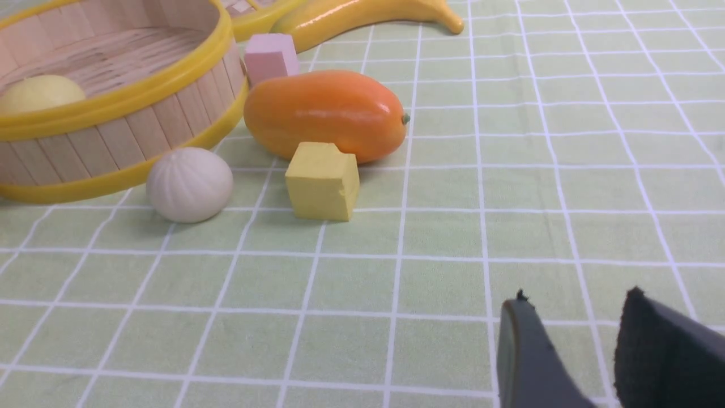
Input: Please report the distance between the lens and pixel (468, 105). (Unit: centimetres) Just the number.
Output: 40.2
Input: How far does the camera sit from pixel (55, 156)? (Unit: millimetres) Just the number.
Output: 338
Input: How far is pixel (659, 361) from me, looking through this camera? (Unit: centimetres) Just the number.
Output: 9.0
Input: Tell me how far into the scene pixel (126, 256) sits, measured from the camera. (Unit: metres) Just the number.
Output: 0.319
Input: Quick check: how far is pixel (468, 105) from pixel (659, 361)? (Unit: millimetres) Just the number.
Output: 332
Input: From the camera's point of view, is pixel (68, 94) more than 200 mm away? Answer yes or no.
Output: yes
